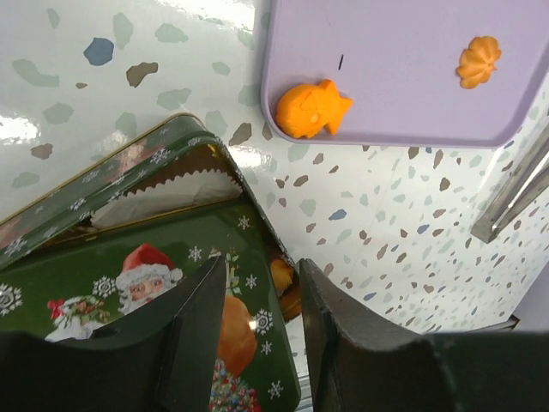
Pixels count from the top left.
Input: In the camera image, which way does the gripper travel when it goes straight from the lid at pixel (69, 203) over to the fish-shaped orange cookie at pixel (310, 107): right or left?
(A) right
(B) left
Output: (A) right
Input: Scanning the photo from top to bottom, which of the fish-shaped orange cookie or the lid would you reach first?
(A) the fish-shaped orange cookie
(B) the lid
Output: (A) the fish-shaped orange cookie
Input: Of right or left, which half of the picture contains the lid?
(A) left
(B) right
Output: (A) left
